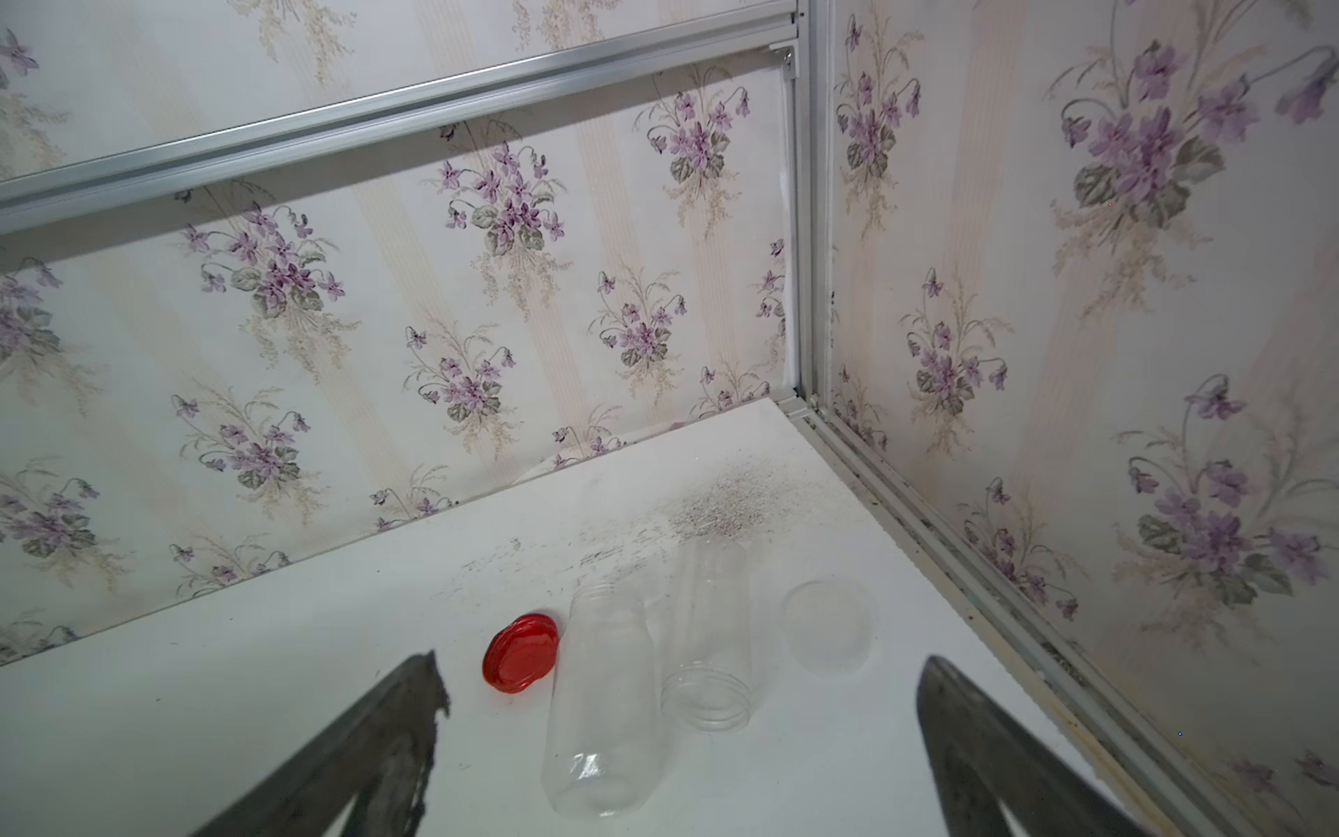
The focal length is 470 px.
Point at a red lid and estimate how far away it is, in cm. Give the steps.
Location: (523, 649)
Edges: (503, 630), (540, 677)
Size in the image = √((540 − 503)² + (677 − 630)²) = 60 px
True size ≈ 5.5 cm
Depth = focal length × true size ÷ size in the image = 470 × 5.5 ÷ 60 = 43.1 cm
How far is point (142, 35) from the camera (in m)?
0.364
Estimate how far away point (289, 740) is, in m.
0.390
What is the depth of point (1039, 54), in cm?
29.3
